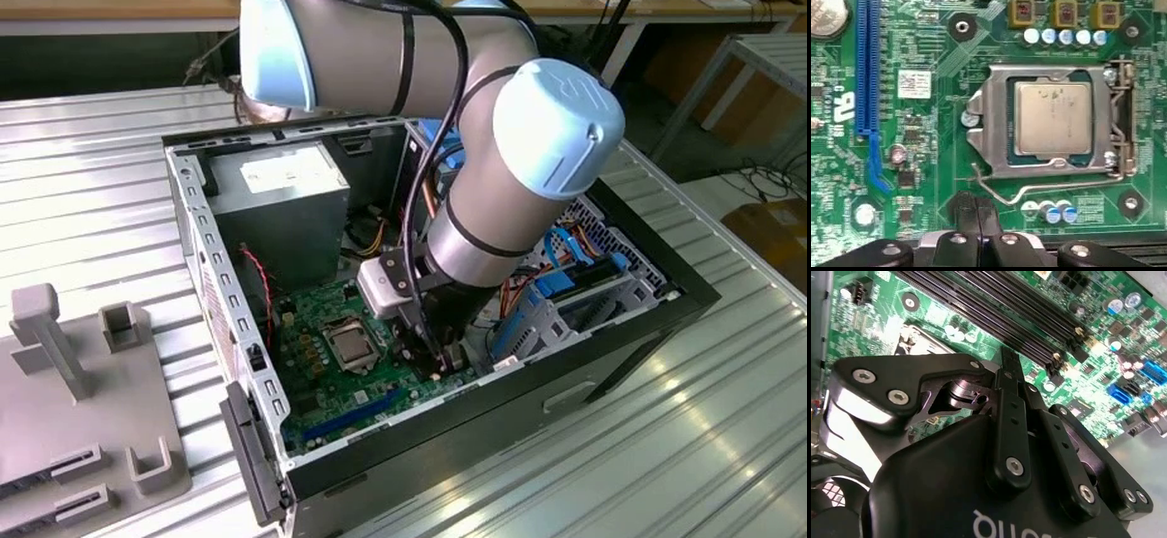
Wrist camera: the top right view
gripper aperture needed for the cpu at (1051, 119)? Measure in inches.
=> about 1.3 inches
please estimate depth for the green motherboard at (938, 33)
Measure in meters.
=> about 0.171 meters
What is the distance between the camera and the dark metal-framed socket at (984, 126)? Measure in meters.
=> about 0.170 meters
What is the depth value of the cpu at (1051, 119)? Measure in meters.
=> about 0.170 meters
